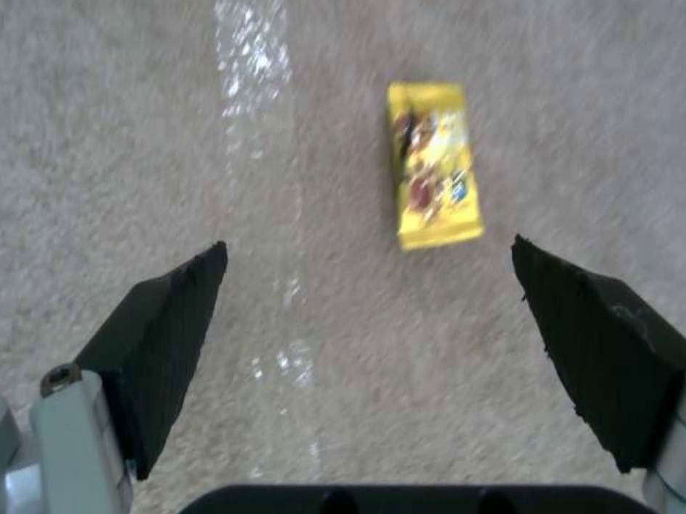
<question>Which is the more distant of the point at (82, 72) and the point at (477, 184)? Tell me briefly.</question>
<answer>The point at (477, 184) is further.</answer>
<question>how far is the point at (459, 79) from the point at (17, 355) in real life
I need it in m. Tell me briefly.</question>
<answer>Roughly 0.28 meters.</answer>
<question>Need depth of the point at (194, 156) from the camera. I need it in m. Tell me briefly.</question>
<answer>Its depth is about 0.20 meters.</answer>
<question>depth check: the point at (459, 79) vs the point at (141, 24), which is farther
Tell me briefly.</question>
<answer>Probably the point at (459, 79).</answer>
